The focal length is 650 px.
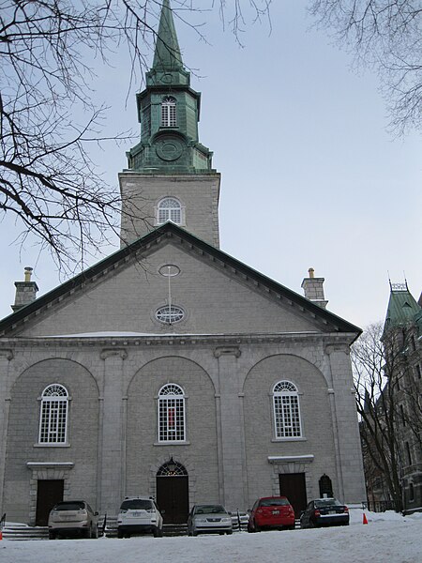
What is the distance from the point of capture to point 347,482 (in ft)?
87.8

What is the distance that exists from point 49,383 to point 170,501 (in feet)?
23.7

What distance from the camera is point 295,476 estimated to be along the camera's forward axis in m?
27.0

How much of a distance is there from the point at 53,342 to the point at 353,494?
14.2 m

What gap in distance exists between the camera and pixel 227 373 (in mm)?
28453

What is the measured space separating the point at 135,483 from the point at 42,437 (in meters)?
4.41

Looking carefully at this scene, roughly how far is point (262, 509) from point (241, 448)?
18.7 ft

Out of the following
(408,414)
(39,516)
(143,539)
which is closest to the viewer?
(143,539)

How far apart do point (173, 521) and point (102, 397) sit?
5.88m

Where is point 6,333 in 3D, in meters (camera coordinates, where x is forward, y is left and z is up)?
(28.64, 9.07, -2.30)

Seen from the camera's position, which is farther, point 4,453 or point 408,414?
point 408,414

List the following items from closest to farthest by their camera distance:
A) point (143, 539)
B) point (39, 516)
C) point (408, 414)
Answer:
point (143, 539)
point (39, 516)
point (408, 414)

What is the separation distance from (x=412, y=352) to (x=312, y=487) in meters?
30.4

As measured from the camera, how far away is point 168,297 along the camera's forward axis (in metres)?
29.9

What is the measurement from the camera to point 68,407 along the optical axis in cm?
2766

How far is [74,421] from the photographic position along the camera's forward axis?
27.4 metres

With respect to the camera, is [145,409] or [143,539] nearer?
[143,539]

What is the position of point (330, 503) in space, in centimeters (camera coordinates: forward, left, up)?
(2234, -413, -766)

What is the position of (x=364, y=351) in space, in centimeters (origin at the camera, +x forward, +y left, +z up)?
(4450, -1054, -480)

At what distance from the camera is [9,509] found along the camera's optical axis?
25.8 meters

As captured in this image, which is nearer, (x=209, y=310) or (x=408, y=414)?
(x=209, y=310)

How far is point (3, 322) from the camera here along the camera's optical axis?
92.9 feet

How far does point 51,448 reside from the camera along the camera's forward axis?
88.1 feet
